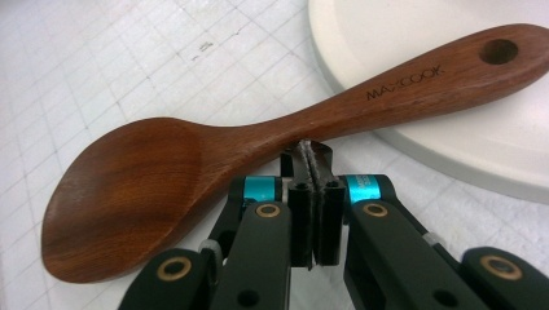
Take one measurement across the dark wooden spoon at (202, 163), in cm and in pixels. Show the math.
Physical size ≈ 19.8 cm
Opposite edges: (42, 238), (488, 30)
Size in the image = sqrt((488 - 42)^2 + (238 - 30)^2) = 492 px
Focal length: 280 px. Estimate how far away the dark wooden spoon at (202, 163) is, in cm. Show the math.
Depth = focal length * physical size / size in the image = 280 * 19.8 / 492 = 11.3 cm
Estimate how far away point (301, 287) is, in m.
0.10
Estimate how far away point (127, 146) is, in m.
0.13
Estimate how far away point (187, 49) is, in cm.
17.3
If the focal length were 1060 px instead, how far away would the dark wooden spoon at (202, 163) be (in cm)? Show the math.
Depth = focal length * physical size / size in the image = 1060 * 19.8 / 492 = 42.7 cm
